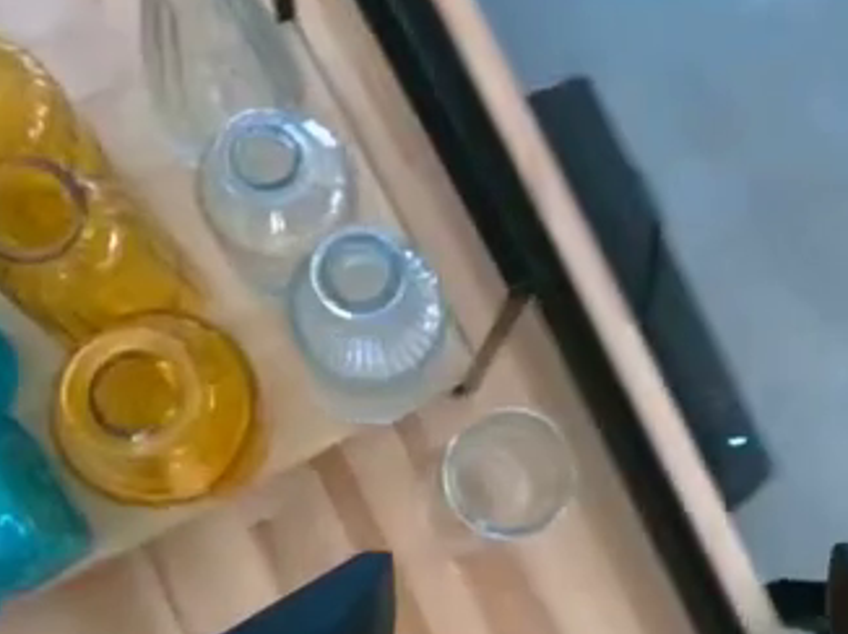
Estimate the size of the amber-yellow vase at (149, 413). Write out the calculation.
Actual size ≈ 6.7 cm
Opposite edges: (59, 444), (254, 379)
Size in the image = √((254 − 59)² + (444 − 379)²) = 206 px
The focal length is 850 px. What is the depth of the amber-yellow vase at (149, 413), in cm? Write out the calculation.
Depth = focal length × actual size ÷ size in the image = 850 × 6.7 ÷ 206 = 27.6 cm
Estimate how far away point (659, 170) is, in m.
1.400
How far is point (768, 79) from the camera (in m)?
1.457
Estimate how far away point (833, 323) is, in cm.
141.1
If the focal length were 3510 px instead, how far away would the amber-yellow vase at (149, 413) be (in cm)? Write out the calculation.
Depth = focal length × actual size ÷ size in the image = 3510 × 6.7 ÷ 206 = 114.2 cm
